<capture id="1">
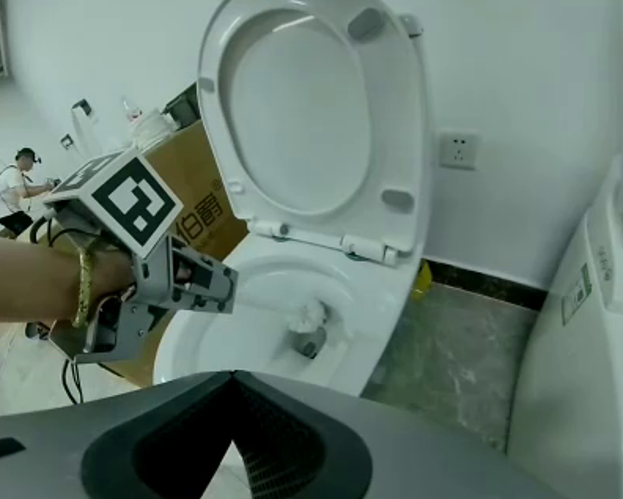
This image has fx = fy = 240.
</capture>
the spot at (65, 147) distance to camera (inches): 64.1
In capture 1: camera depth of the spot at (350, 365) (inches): 12.1
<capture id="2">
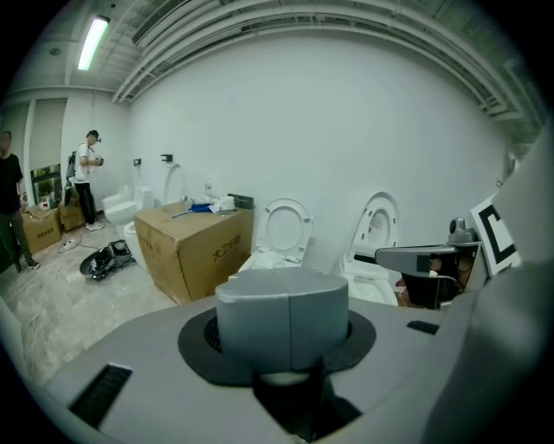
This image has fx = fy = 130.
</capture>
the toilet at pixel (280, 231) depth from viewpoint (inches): 35.5
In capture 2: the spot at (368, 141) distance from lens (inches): 31.9
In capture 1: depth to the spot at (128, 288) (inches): 5.4
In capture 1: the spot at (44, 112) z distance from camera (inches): 51.9
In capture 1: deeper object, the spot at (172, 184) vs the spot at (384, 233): spot at (172, 184)
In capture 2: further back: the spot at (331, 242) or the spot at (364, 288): spot at (331, 242)
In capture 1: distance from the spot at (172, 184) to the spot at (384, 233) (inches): 19.8
